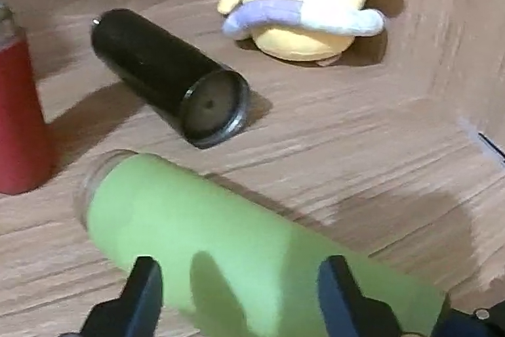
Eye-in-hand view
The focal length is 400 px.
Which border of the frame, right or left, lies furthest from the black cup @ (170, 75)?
Right
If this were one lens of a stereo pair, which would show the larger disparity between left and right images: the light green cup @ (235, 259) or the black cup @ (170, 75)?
The light green cup
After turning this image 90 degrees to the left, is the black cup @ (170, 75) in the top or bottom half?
Bottom
